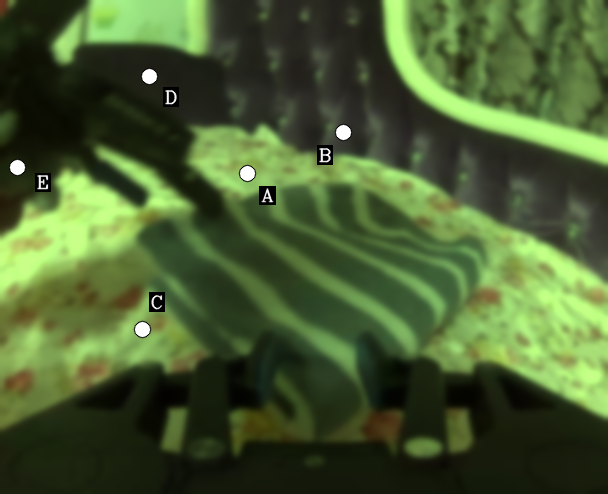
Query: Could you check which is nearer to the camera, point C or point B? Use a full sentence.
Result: Looking at point C and point B, what sits nearer the lens is point C.
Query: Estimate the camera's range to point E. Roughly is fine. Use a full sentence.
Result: Point E appears at a camera distance of 0.13 metres.
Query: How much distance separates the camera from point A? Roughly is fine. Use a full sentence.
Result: From the lens, point A is about 0.47 metres away.
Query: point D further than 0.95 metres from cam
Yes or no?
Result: no
